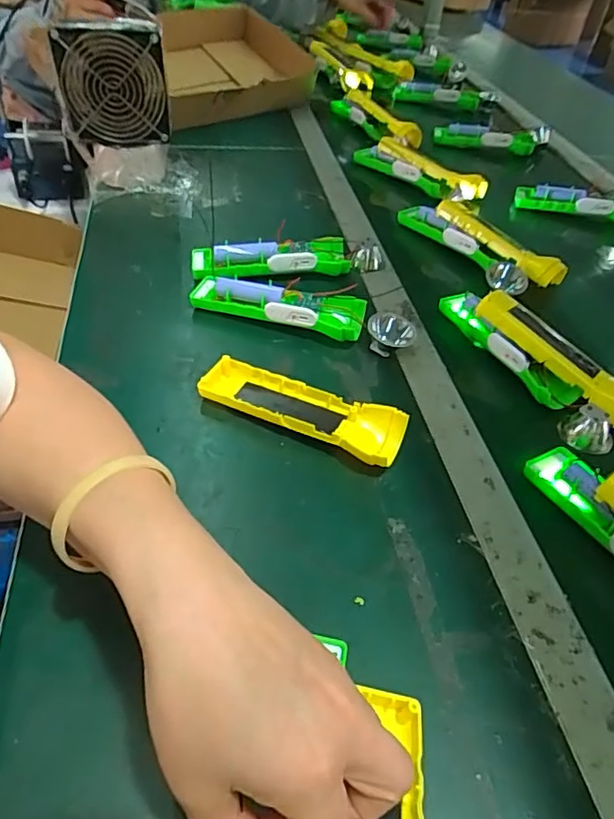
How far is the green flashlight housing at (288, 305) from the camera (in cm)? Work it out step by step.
Endpoints: (195, 286), (363, 324)
Actual size ≈ 16.4 cm
Apparent size = √((363 − 195)² + (324 − 286)²) = 172 px
Focal length ≈ 560 px
Depth = focal length × actual size ÷ apparent size = 560 × 16.4 ÷ 172 = 53.4 cm
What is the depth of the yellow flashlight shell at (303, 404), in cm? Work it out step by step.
Endpoints: (198, 380), (402, 444)
Actual size ≈ 16.9 cm
Apparent size = √((402 − 198)² + (444 − 380)²) = 214 px
Depth = focal length × actual size ÷ apparent size = 560 × 16.9 ÷ 214 = 44.2 cm
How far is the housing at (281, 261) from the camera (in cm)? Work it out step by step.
Endpoints: (190, 260), (348, 256)
Actual size ≈ 16.6 cm
Apparent size = √((348 − 190)² + (260 − 256)²) = 158 px
Depth = focal length × actual size ÷ apparent size = 560 × 16.6 ÷ 158 = 58.8 cm
